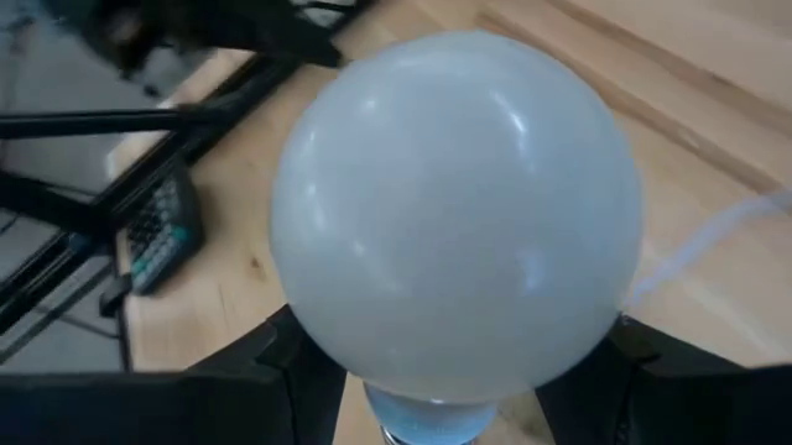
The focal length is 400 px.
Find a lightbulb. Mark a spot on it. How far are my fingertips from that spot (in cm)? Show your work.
Where the fingertips would meet: at (431, 291), depth ≈ 10.9 cm
Lightbulb: at (457, 199), depth ≈ 5.2 cm
Ahead = object depth - fingertip depth = 5.2 - 10.9 = -5.7 cm
Right of the fingertips ≈ -0.2 cm
Down from the fingertips ≈ -2.1 cm
Distance = √(ahead² + right² + down²) = √((-5.7)² + (-0.2)² + (-2.1)²) = 6.1 cm
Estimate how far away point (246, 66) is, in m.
0.546
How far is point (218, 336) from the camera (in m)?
0.400
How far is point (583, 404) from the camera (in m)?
0.072
